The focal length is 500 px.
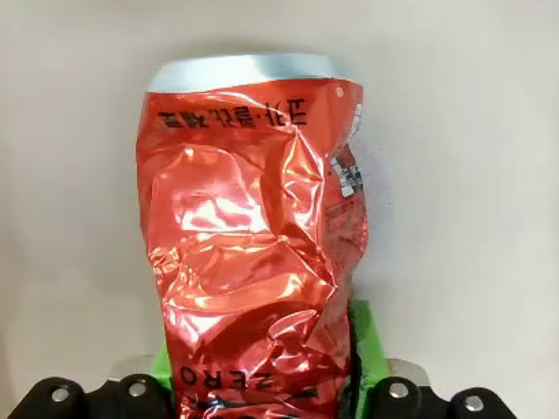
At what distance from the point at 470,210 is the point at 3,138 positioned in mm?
151

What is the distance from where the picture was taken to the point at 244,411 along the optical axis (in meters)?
0.111

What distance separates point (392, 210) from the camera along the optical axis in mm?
154

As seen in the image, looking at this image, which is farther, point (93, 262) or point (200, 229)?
point (93, 262)

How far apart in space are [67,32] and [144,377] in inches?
3.93

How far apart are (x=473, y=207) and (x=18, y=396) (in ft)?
0.569

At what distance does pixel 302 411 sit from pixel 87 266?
0.081 metres

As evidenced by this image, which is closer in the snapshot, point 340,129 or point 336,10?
point 340,129

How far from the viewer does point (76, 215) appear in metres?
0.144

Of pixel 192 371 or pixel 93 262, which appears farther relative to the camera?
pixel 93 262

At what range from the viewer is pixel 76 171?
5.54 inches

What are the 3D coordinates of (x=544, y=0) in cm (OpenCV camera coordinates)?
(9.2, -7.0, 14.3)

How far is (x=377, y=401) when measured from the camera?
0.101 meters

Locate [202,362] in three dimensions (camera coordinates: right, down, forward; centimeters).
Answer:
(-1.7, 3.5, 11.0)

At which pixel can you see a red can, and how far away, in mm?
(252, 284), 109 mm

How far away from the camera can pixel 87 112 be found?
13.7cm

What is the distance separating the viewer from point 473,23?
0.144m

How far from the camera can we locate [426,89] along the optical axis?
14.7 cm
